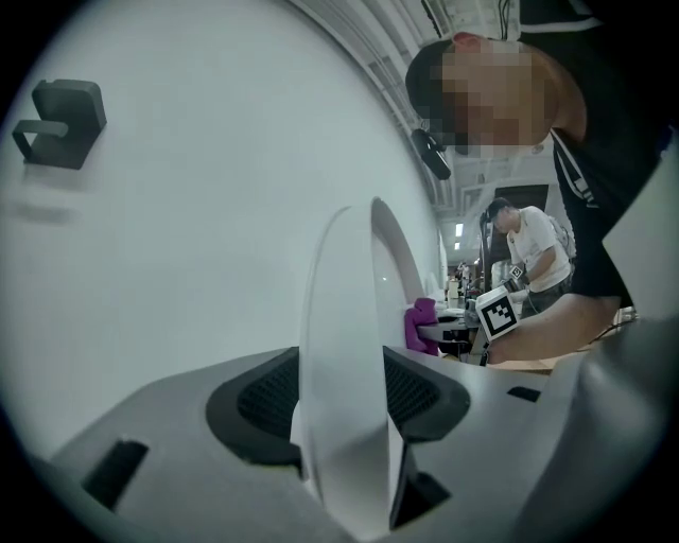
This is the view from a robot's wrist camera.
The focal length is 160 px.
Between the spot at x=312, y=132 and the cloth at x=421, y=321, the one that lies farther from the camera is the spot at x=312, y=132.
The straight-line distance between the cloth at x=421, y=321 and the spot at x=434, y=187 is 291 centimetres.
Between the spot at x=324, y=157 and the spot at x=407, y=404, the distance is 62 centimetres.
Of the spot at x=212, y=179 and the spot at x=454, y=168, the more distant from the viewpoint is the spot at x=454, y=168.
Between the spot at x=407, y=404 and the spot at x=358, y=145, the lens is nearest to the spot at x=407, y=404.
The distance from the camera to the spot at x=324, y=157 is 48 centimetres.
